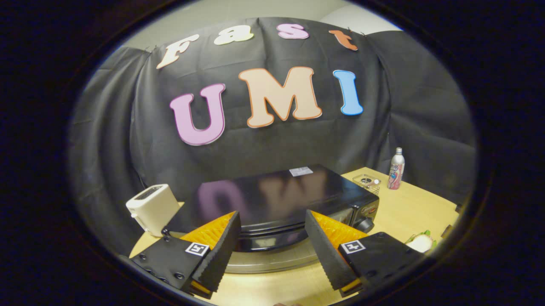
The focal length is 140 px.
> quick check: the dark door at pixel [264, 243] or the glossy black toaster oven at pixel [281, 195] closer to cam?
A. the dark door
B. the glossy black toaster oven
A
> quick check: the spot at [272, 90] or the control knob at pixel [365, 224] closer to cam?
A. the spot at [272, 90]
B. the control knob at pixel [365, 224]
B
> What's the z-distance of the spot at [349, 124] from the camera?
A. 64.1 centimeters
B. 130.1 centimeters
A
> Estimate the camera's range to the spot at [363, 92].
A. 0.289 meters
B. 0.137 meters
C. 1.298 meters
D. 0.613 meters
D
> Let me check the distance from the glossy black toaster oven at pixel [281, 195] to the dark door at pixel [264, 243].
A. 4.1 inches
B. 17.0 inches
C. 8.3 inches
A
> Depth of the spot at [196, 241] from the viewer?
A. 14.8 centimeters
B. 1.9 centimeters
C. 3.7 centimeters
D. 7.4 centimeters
D
